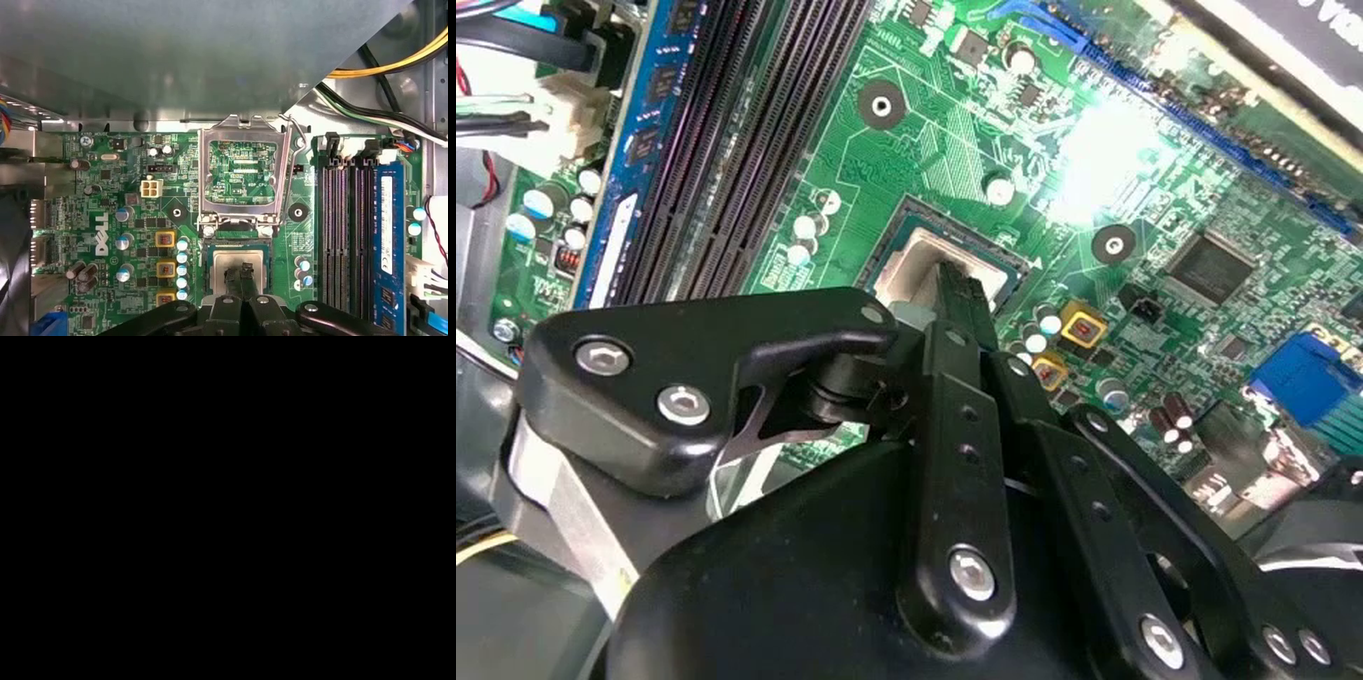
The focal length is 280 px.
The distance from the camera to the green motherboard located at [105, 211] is 17.1 centimeters.
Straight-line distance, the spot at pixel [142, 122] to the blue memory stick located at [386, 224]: 15.7 centimeters.
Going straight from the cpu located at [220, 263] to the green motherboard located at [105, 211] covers 7.7 centimeters.
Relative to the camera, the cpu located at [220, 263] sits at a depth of 16.5 centimeters.
